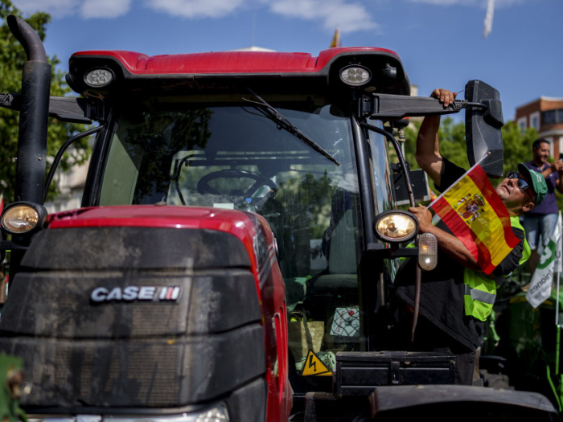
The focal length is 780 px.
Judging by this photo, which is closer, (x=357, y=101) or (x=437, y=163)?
(x=357, y=101)

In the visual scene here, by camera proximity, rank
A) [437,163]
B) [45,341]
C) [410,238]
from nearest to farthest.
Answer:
[45,341] → [410,238] → [437,163]

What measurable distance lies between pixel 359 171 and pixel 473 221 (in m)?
0.70

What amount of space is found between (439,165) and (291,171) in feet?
4.50

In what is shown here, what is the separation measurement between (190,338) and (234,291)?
240 millimetres

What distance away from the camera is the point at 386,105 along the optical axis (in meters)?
4.13

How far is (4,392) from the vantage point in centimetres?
208

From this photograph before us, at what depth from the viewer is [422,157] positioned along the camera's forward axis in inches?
198

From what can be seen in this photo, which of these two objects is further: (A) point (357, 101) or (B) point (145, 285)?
(A) point (357, 101)

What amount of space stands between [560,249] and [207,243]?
6.99 m

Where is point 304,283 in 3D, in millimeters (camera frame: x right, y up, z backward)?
(117, -368, -3990)

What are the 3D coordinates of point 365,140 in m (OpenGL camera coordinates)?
(0.45, 0.38, -4.17)

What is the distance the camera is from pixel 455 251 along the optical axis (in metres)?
4.14

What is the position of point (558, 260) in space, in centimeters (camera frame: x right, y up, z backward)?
(310, -56, -879)

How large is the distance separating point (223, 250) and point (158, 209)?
1.18ft

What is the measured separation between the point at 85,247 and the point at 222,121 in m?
1.68

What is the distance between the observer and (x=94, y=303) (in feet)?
8.37

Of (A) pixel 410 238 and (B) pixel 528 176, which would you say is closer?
(A) pixel 410 238

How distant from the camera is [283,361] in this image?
10.9ft

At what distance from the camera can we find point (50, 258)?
2.67 metres

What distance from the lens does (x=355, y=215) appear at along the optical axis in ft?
13.4

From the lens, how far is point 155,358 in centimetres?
249

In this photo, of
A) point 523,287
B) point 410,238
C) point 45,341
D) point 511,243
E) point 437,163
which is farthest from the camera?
point 523,287
